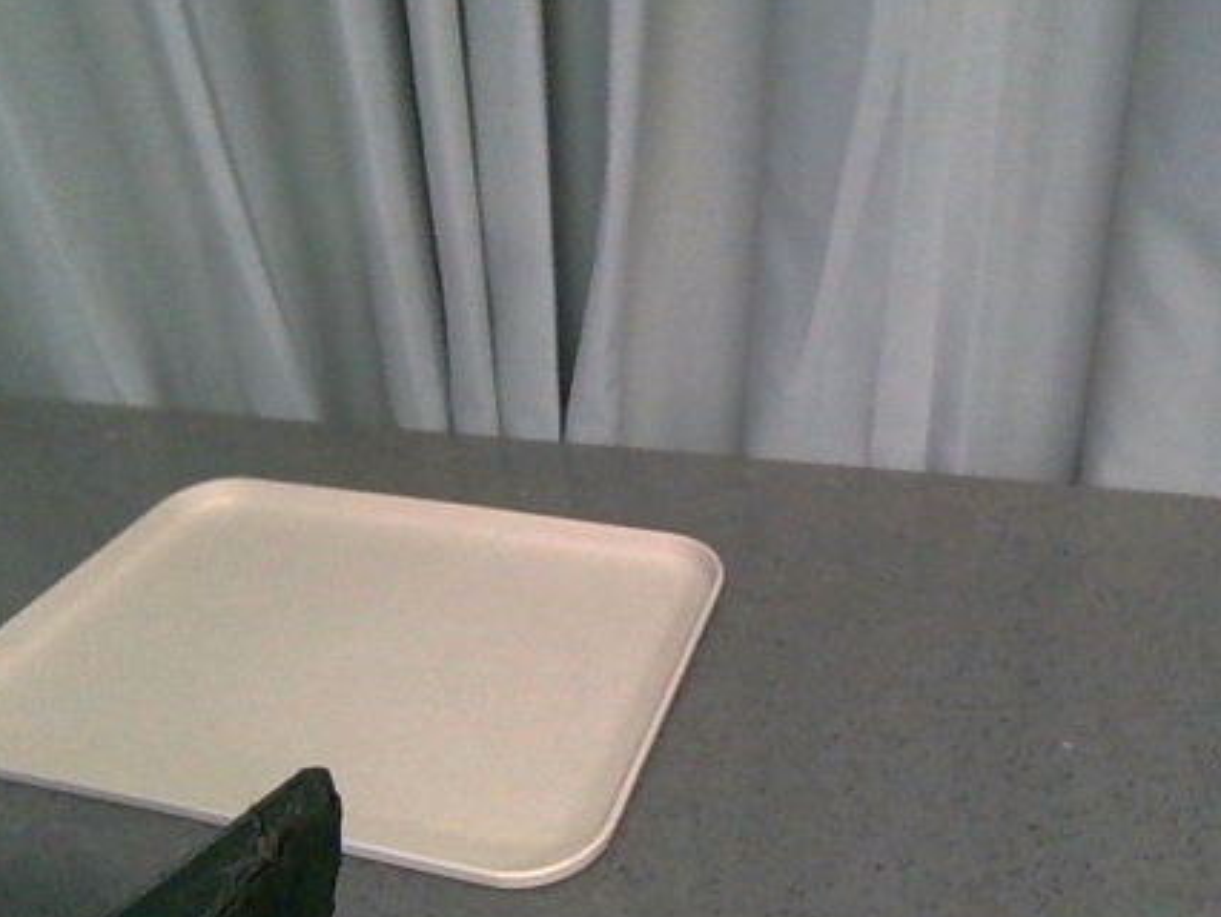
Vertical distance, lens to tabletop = 313 millimetres
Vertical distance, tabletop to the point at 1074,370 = 64 millimetres
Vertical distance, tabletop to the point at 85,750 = 0 millimetres
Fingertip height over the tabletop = 241 millimetres
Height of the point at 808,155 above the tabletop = 184 millimetres
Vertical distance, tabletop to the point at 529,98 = 204 millimetres
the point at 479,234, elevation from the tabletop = 129 millimetres
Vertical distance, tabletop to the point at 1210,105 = 214 millimetres
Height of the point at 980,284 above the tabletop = 117 millimetres
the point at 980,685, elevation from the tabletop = 0 millimetres
